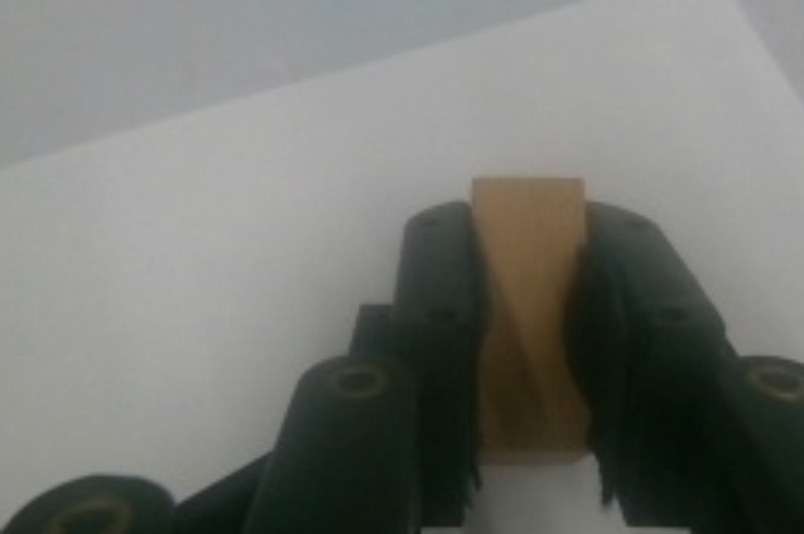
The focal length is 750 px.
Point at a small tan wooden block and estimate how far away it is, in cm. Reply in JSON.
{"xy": [528, 210], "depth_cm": 10.0}
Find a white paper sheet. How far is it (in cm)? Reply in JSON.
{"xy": [159, 261], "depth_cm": 11.8}
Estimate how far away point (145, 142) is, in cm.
12.6
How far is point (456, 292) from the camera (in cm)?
8.4
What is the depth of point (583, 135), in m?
0.132
